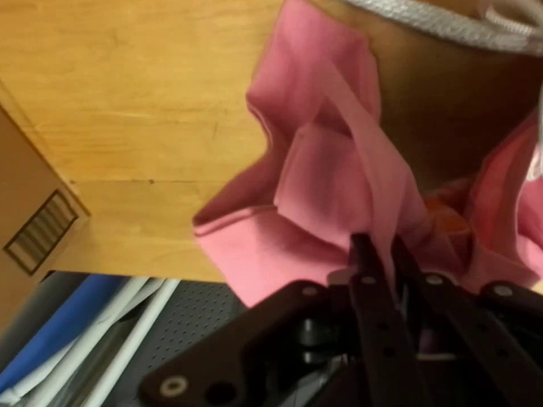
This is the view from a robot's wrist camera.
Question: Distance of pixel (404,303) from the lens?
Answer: Approx. 139 millimetres.

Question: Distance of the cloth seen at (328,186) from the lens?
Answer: Approx. 175 millimetres.

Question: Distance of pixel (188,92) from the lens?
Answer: Approx. 309 millimetres.

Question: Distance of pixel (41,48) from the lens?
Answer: Approx. 315 millimetres.

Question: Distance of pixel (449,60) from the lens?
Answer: Approx. 244 millimetres.

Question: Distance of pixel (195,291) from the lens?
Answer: Approx. 1084 millimetres.

